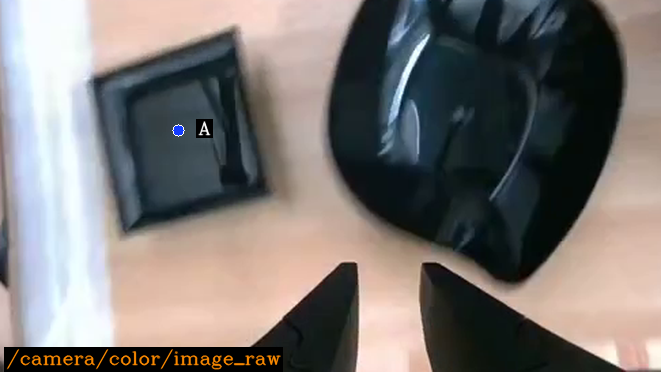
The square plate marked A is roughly 5.6cm across.
